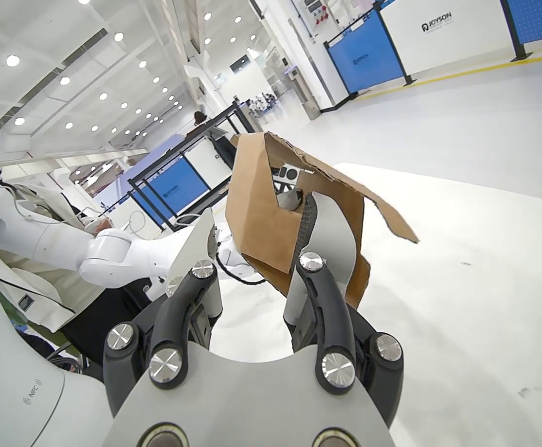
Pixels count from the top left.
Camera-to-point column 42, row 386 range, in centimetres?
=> The distance between the lens and point column 42, row 386 is 31.1 cm.
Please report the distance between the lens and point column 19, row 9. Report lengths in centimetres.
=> From where the picture was taken, point column 19, row 9 is about 231.5 cm away.
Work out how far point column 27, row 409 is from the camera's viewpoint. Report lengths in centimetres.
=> Seen from the camera, point column 27, row 409 lies at a depth of 27.7 cm.
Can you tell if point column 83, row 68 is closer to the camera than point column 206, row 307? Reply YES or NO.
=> NO
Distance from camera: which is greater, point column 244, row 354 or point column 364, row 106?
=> When point column 244, row 354 and point column 364, row 106 are compared by camera distance, the farther is point column 364, row 106.
